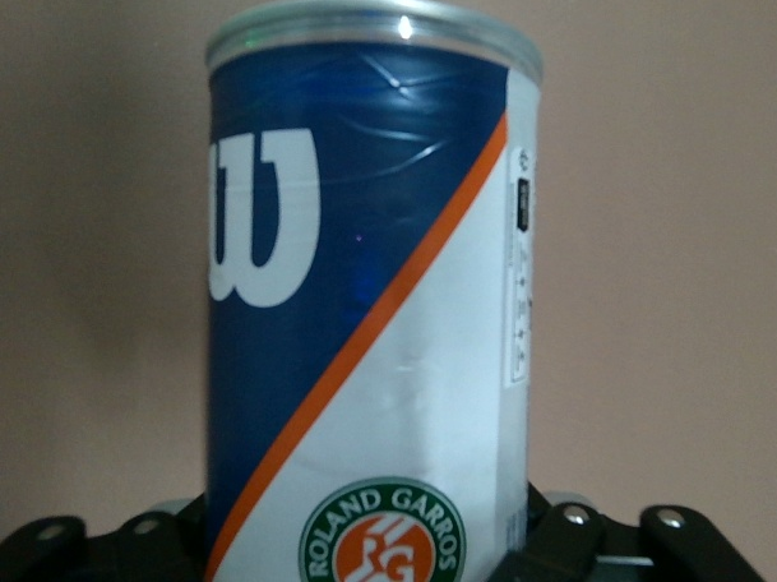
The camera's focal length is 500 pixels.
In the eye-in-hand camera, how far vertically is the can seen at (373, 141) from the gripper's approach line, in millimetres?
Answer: 92 millimeters up.
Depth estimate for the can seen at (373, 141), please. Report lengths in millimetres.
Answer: 86 millimeters.
